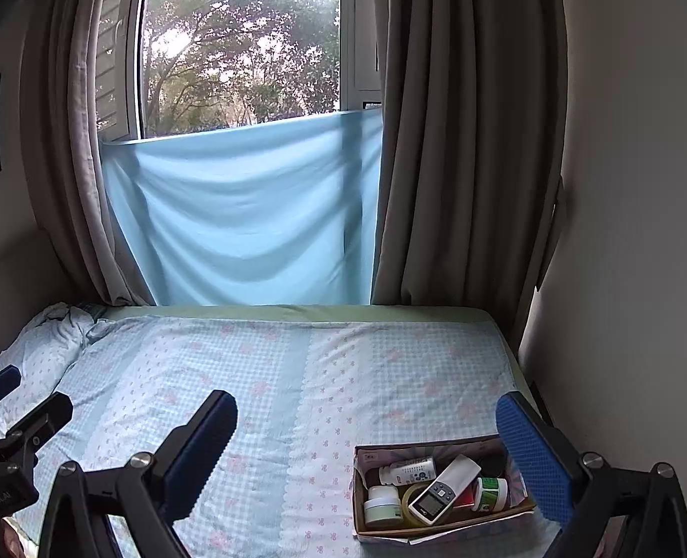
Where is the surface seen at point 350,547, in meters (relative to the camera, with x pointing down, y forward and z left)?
(0.475, 0.391, -0.003)

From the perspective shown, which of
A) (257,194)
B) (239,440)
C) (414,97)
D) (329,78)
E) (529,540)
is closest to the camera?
(529,540)

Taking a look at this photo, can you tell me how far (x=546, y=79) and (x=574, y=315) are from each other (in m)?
0.69

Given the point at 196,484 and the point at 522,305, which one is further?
the point at 522,305

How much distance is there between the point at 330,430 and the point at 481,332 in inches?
21.10

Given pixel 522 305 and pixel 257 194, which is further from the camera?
pixel 257 194

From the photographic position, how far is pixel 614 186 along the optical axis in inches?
19.35

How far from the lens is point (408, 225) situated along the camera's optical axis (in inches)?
35.29

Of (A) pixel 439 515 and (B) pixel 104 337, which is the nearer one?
(A) pixel 439 515

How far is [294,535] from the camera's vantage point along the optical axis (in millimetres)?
414

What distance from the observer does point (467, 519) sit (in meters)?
0.41

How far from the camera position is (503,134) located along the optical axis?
0.74m

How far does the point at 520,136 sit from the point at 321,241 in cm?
78.9

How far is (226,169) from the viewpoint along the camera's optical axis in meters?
1.03

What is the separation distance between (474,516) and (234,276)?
1188 mm

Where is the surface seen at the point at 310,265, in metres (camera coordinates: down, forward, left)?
(-0.056, 1.208, 0.130)

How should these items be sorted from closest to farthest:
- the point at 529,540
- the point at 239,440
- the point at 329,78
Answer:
the point at 529,540
the point at 239,440
the point at 329,78

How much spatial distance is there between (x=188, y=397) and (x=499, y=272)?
1.03 meters

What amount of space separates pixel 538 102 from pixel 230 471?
1211 mm

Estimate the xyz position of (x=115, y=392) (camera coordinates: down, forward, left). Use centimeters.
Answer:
(32.0, 69.4, 70.3)

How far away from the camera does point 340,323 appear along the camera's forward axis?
3.063 feet

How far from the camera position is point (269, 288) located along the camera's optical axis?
1.26 metres

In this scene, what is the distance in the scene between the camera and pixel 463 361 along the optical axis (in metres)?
0.77
